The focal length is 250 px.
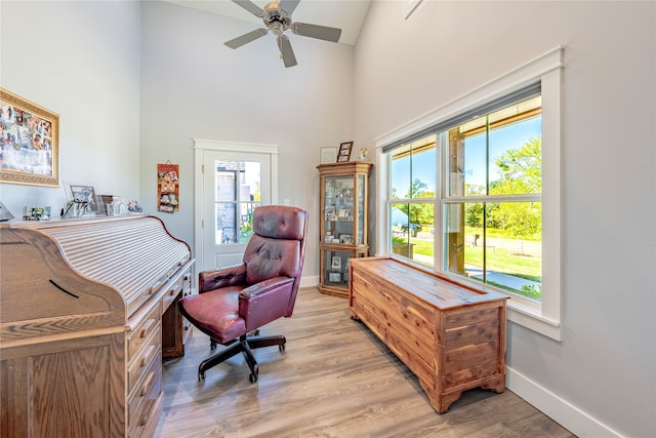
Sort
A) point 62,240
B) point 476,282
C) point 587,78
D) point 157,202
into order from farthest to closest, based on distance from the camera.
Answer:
point 157,202, point 476,282, point 587,78, point 62,240

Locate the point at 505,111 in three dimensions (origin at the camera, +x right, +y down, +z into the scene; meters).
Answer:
(1.29, -0.78, 1.84)

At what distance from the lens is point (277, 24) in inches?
85.6

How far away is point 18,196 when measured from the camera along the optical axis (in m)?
1.53

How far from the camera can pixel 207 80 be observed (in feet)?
11.1

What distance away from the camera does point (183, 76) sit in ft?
10.8

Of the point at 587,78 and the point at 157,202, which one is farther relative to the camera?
the point at 157,202

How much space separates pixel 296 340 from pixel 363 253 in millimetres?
1531

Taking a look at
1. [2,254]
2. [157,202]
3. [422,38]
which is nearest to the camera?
[2,254]

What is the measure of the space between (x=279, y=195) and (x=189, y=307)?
213cm

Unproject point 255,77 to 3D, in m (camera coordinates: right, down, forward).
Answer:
(-1.01, -1.98, 3.56)

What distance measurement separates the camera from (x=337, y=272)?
3805 mm

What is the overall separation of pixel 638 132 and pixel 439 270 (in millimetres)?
1562

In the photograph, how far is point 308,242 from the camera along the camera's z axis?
388cm

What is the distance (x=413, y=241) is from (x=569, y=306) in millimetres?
1542

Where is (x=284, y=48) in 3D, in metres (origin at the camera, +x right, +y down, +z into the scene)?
(-0.43, -1.66, 2.48)

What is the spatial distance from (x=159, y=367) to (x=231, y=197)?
243 centimetres

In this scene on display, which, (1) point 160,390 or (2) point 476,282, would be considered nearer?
(1) point 160,390

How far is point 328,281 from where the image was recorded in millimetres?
3771

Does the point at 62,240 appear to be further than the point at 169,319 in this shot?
No

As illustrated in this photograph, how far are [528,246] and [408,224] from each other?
51.9 inches

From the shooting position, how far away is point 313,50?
3.79m

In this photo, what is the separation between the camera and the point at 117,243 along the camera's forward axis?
1.49m
